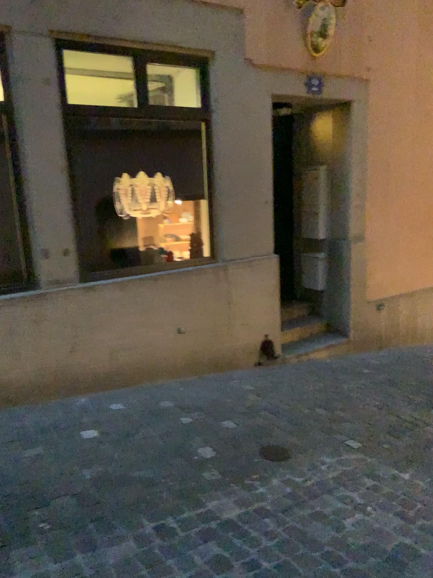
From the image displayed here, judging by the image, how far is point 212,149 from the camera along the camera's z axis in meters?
3.91

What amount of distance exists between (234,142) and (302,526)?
2923 millimetres

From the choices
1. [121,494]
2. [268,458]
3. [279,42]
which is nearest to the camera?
[121,494]

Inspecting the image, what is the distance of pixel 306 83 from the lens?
432 centimetres

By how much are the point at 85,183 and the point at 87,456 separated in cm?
183

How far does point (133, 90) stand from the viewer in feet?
11.5

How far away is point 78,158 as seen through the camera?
332 cm

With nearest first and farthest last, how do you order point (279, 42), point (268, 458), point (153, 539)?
1. point (153, 539)
2. point (268, 458)
3. point (279, 42)

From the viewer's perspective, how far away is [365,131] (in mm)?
4793

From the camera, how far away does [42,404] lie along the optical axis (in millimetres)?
3301

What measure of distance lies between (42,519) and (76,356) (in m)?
1.45

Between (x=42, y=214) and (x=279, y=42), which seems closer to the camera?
(x=42, y=214)

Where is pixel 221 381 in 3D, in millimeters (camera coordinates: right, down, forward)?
(46, 834, 4023)

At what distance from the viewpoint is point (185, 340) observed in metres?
3.98

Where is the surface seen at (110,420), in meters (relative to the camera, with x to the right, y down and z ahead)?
(-0.69, 0.90, 3.13)

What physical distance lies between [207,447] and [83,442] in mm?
736

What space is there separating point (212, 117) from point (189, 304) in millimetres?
1534

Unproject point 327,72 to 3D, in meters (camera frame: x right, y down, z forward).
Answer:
(1.04, -1.96, 4.45)

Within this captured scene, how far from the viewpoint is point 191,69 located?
3773 millimetres

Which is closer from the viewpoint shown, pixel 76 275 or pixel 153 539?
pixel 153 539

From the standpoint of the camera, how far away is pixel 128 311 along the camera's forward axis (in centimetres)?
366

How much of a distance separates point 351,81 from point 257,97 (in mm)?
1122

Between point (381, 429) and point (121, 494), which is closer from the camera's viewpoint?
point (121, 494)
